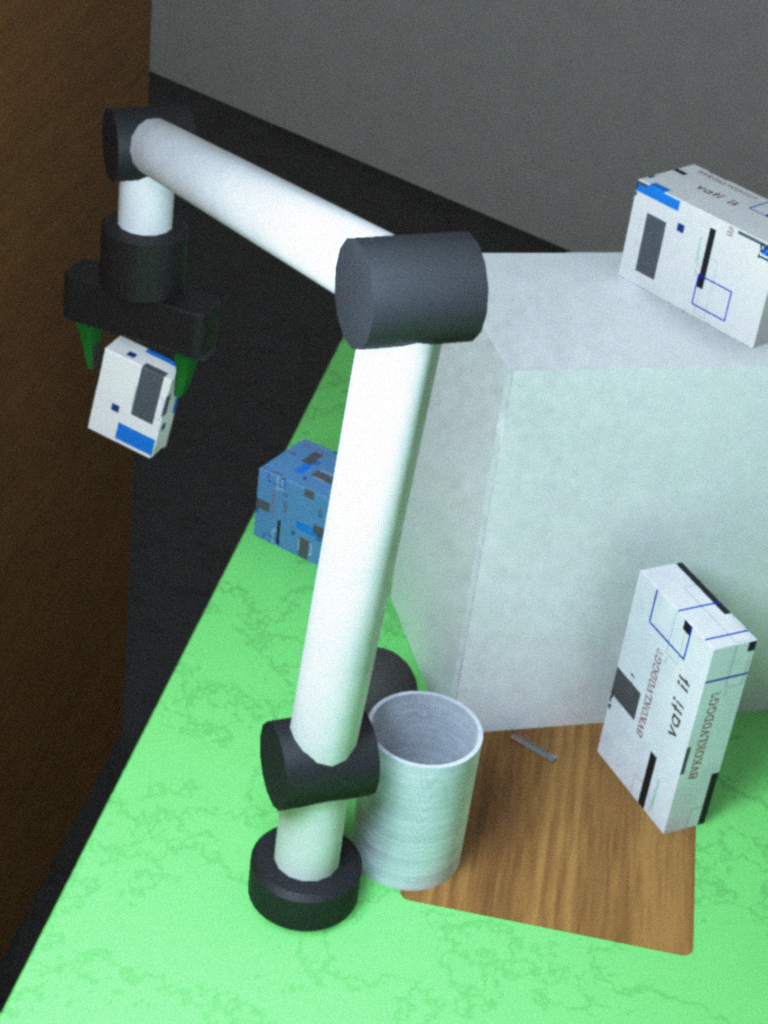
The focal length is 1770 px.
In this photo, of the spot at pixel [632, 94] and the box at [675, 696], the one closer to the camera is the box at [675, 696].
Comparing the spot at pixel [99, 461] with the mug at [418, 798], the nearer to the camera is the mug at [418, 798].
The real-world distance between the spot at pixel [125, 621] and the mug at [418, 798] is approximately 136 cm.
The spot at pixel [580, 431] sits 125 cm from the camera.
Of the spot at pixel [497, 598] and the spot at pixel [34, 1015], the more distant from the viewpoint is the spot at pixel [497, 598].
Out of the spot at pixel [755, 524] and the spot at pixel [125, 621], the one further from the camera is the spot at pixel [125, 621].
